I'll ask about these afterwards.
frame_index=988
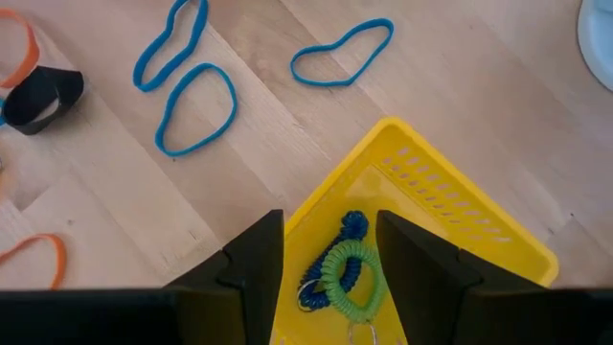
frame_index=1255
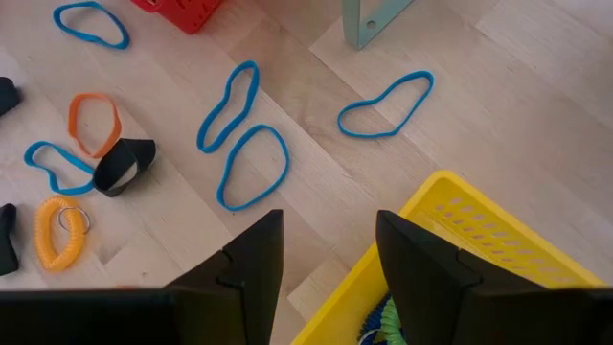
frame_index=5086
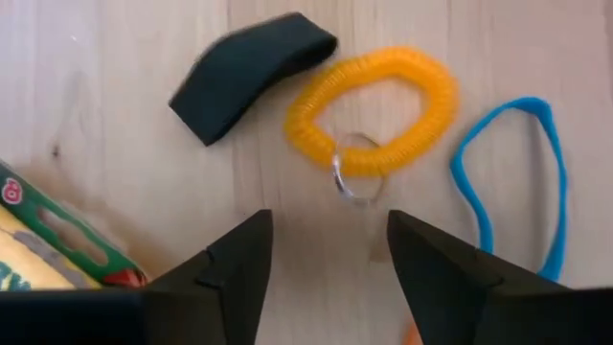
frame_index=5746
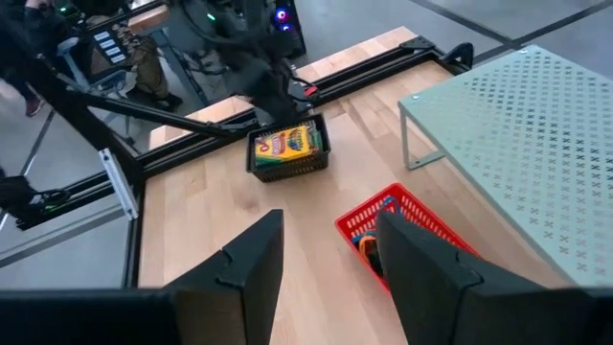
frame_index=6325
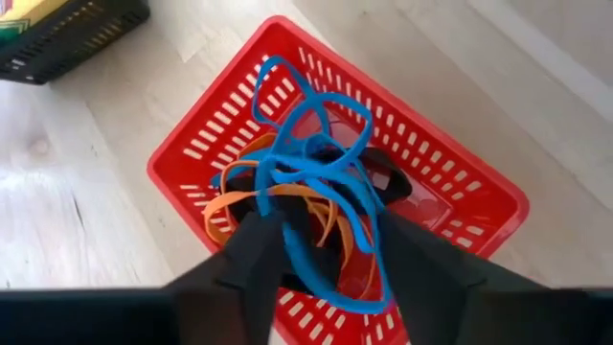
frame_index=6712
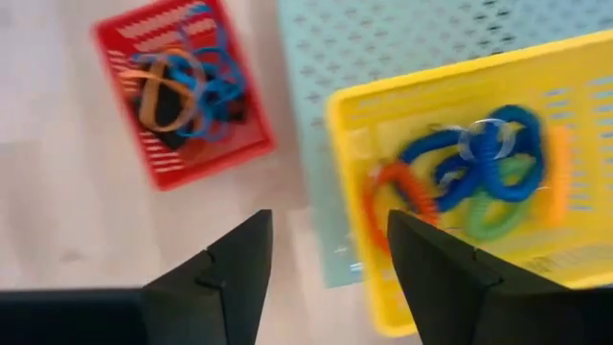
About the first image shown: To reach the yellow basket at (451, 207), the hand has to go right.
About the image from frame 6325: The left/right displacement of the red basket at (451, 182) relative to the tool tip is 64 millimetres to the right.
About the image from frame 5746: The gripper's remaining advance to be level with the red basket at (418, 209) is 288 millimetres.
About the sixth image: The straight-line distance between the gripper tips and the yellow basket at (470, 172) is 116 millimetres.
